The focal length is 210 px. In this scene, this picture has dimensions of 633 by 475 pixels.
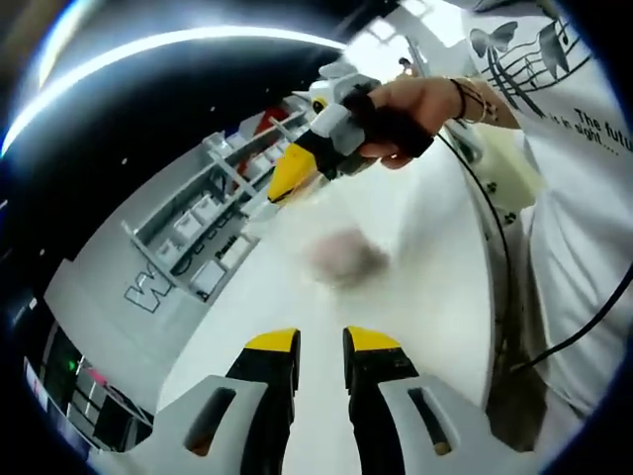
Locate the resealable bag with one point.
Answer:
(341, 255)

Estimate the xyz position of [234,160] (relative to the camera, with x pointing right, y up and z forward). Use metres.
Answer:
(-1.332, 1.188, 2.936)

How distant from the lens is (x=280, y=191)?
0.16 m

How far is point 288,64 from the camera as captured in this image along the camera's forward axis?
3239 mm

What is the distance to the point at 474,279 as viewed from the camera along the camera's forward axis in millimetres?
105

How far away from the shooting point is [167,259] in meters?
1.87

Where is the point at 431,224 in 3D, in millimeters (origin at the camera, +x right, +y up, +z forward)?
(105, 12, 179)

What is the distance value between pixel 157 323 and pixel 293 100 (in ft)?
16.99

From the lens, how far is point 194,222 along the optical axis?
204.4 centimetres

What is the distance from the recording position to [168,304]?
2.05 m

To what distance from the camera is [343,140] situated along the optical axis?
0.524 feet

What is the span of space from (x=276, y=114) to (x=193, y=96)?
242.4 cm

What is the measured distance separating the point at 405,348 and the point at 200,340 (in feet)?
2.58

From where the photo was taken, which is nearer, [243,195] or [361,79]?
[361,79]

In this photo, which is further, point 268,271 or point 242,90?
point 242,90

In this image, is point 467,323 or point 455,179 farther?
point 455,179

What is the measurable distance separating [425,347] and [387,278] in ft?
0.27

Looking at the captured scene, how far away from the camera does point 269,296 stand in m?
0.39
